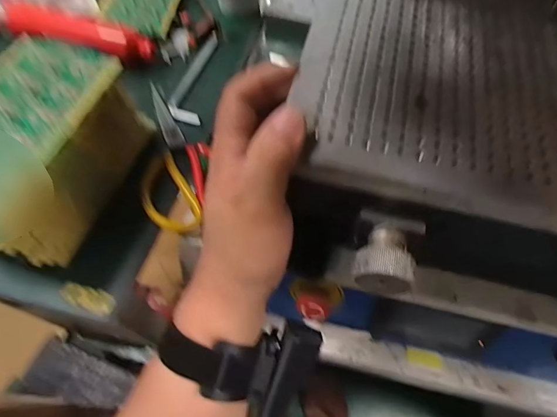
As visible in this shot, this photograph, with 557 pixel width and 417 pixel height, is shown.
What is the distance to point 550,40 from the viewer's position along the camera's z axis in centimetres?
25.5

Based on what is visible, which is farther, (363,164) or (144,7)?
(144,7)

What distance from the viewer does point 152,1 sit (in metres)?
0.523

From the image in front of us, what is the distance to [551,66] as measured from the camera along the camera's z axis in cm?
24.4

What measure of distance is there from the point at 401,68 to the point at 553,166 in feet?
0.344

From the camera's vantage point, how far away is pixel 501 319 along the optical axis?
13.97 inches

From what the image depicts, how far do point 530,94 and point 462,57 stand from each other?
0.157 ft

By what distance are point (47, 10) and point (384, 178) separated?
0.505 m

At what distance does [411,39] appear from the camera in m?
0.256

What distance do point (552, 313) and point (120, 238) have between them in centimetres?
41.9

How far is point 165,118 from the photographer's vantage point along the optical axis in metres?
0.433

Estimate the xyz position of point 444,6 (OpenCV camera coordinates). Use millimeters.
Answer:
(121, -147, 271)

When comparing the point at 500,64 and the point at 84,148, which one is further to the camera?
the point at 84,148

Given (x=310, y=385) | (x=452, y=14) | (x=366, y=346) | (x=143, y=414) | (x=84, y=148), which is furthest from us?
(x=310, y=385)

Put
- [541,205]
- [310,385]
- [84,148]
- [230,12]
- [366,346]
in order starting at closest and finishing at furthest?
1. [541,205]
2. [84,148]
3. [366,346]
4. [230,12]
5. [310,385]

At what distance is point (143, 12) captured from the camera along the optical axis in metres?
0.513

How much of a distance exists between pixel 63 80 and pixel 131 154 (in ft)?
0.300

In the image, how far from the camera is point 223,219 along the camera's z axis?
205 millimetres

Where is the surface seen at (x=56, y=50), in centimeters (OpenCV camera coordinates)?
(-20.6, -14.7, 35.3)

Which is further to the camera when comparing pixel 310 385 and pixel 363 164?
pixel 310 385

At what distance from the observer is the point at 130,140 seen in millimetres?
399

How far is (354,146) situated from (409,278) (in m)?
0.080

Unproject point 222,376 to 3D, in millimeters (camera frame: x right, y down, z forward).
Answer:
(-33, 100, 225)
